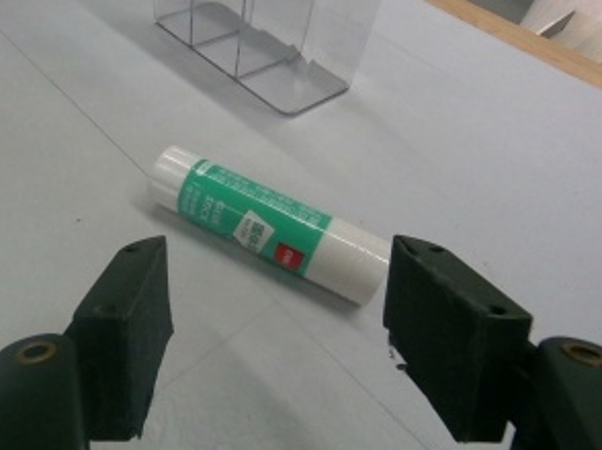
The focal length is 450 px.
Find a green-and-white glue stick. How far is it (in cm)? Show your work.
Position in the image: (265, 221)
Opposite edges: (253, 254), (282, 195)
Size in the image = sqrt((282 - 253)^2 + (254 - 195)^2) = 66 px
True size: about 2.5 cm
Depth = focal length * true size / size in the image = 450 * 2.5 / 66 = 17.0 cm
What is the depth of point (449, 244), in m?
0.199
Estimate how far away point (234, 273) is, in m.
0.175
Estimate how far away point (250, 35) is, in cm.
22.9
